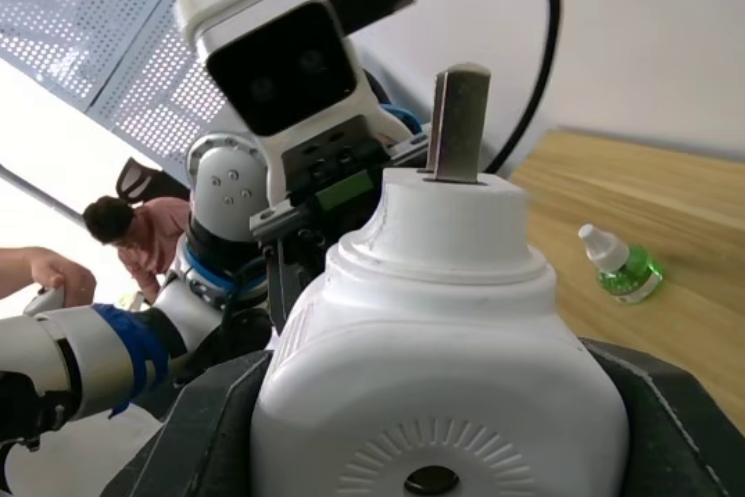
From one end to the other, the green liquid bottle is roughly 7.6 centimetres.
The distance of the green liquid bottle at (x=629, y=274) from the tall white cap at (x=606, y=251) is about 2.6 centimetres.
To fit around the green liquid bottle, the fingers should spread 3.6 centimetres.
